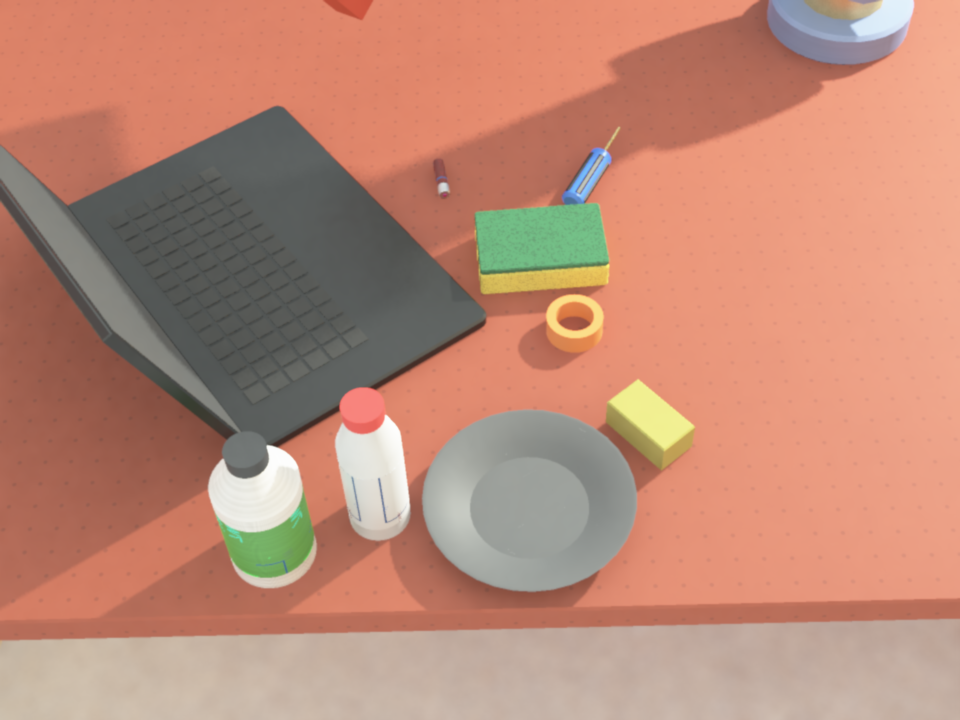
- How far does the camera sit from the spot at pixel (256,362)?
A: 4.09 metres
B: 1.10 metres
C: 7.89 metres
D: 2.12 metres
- B
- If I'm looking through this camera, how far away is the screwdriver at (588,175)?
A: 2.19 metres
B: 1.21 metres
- B
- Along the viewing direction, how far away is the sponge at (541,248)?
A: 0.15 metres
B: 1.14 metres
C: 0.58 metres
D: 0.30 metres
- B
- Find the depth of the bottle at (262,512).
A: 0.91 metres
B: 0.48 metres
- A
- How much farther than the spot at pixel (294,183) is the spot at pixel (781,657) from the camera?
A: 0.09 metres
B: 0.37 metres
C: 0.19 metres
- B
